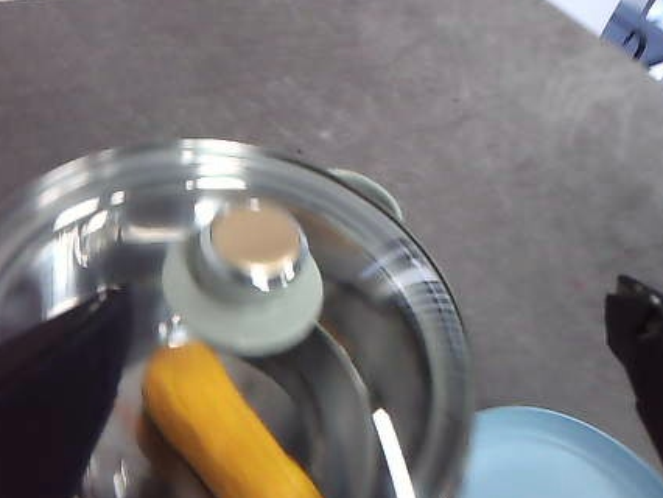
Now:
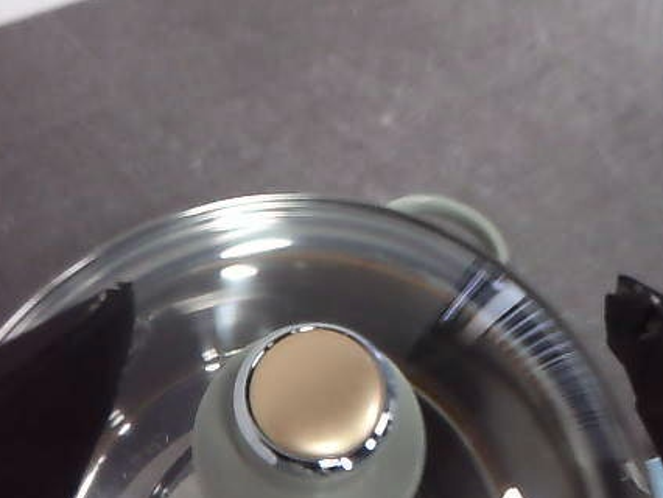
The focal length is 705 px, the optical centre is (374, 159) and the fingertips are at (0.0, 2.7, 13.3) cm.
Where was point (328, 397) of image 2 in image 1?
[263, 247]
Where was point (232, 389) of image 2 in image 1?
[199, 235]
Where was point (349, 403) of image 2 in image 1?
[276, 252]
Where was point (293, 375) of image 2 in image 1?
[242, 233]
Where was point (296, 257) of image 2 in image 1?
[247, 195]
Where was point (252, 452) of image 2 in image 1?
[210, 270]
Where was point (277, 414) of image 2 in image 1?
[229, 248]
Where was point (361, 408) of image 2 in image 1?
[283, 255]
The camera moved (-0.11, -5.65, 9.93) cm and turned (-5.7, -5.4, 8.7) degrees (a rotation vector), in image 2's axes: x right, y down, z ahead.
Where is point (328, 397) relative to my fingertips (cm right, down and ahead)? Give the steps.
Same point in image 1: (263, 247)
Lens distortion: small
With the camera's turn undone = (263, 247) rotated by (5.7, 5.4, -8.7) degrees = (340, 187)
Parallax in y = 187 - 397 = -210 px
Pixels from centre = 187 - 159 = 28 px
Depth = (focal length · move down - pixels from centre · move ahead) / parallax = (705 · (-5.65) - 28 · 9.93) / (-210) = (-3983.25 - 278.04) / (-210) = -4261.29 / (-210) = 20.3 cm
Right of the camera = (x - centre x) · depth / focal length = (328 - 374) · 20.3 / 705 = -1.3 cm
Down from the camera = (y - centre y) · depth / focal length = (397 - 159) · 20.3 / 705 = 6.9 cm
From the fingertips = (right, down, depth) - fingertips = (-1.3, 6.9, 20.3) - (0.0, 2.7, 13.3) = (-1.3, 4.2, 7.0) cm
Would the fingertips close on that exact spot? no
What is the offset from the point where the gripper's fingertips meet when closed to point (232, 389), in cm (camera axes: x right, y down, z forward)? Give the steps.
Same point in image 1: (199, 235)
Lens distortion: small
With the camera's turn undone = (199, 235) rotated by (5.7, 5.4, -8.7) degrees = (277, 184)
Parallax in y = 184 - 389 = -205 px
Pixels from centre = 184 - 159 = 25 px
Depth = (focal length · move down - pixels from centre · move ahead) / parallax = (705 · (-5.65) - 25 · 9.93) / (-205) = (-3983.25 - 248.25) / (-205) = -4231.5 / (-205) = 20.6 cm
Right of the camera = (x - centre x) · depth / focal length = (232 - 374) · 20.6 / 705 = -4.1 cm
Down from the camera = (y - centre y) · depth / focal length = (389 - 159) · 20.6 / 705 = 6.7 cm
From the fingertips = (right, down, depth) - fingertips = (-4.1, 6.7, 20.6) - (0.0, 2.7, 13.3) = (-4.1, 4.0, 7.3) cm
Would the fingertips close on that exact spot? no
